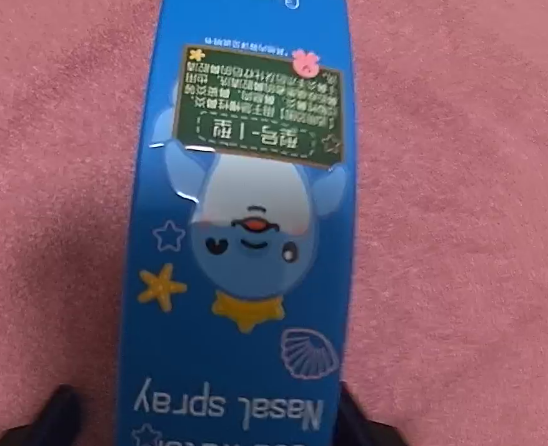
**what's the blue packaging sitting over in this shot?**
It's over a pink fabric surface.

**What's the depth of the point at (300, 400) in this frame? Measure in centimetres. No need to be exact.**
7 centimetres

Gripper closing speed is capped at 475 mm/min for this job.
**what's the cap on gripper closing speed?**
The gripper closing speed is capped at 475 mm/min.

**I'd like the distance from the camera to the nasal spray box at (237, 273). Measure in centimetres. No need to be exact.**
7 centimetres

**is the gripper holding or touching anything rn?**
can't tell for sure

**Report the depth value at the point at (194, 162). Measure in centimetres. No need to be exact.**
7 centimetres

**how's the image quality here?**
a bit soft and grainy

